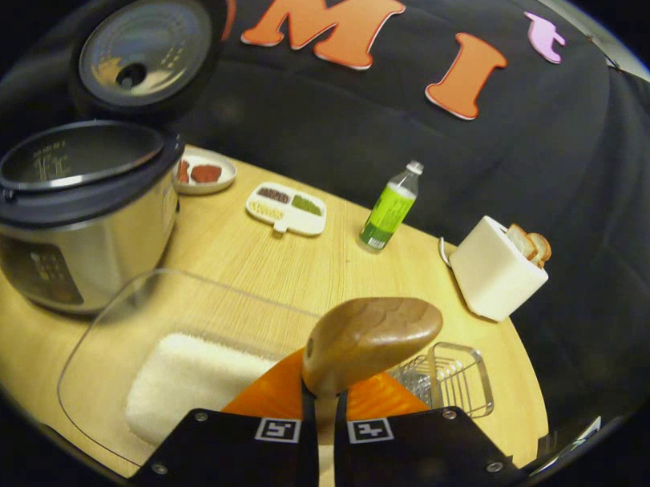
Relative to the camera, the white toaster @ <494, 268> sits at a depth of 401 millimetres.
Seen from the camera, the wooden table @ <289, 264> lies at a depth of 375 millimetres.
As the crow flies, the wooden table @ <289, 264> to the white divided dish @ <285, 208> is 160 millimetres.
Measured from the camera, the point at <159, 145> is 200 millimetres away.
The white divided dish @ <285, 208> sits 487 millimetres from the camera.
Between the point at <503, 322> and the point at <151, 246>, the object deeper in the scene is the point at <503, 322>.
